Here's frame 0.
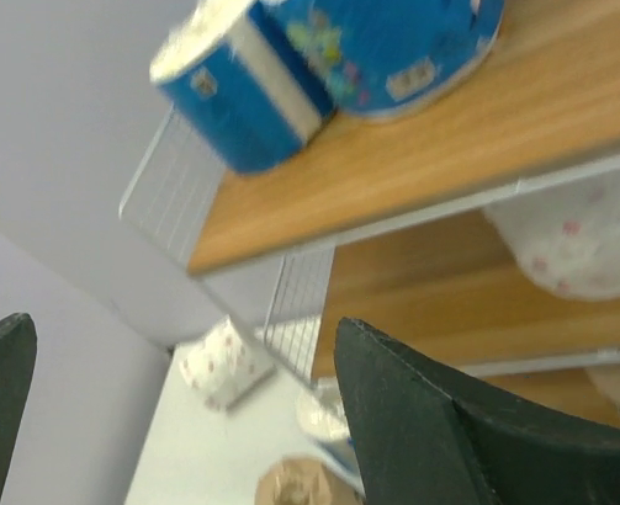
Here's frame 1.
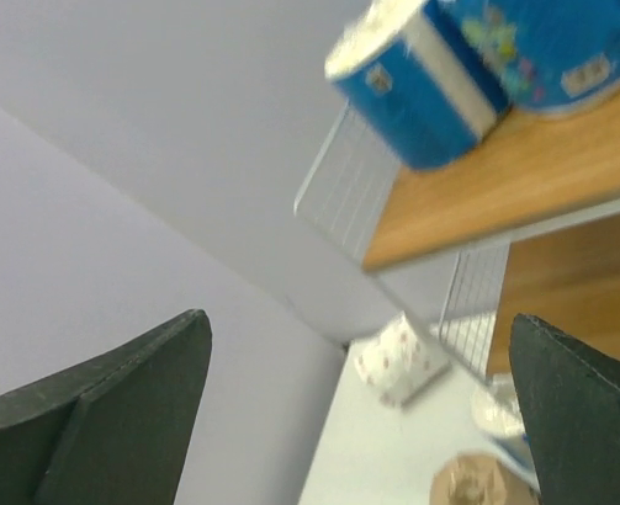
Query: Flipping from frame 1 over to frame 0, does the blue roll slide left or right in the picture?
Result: Left
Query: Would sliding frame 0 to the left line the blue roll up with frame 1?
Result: No
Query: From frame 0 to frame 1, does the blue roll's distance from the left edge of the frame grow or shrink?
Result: Grow
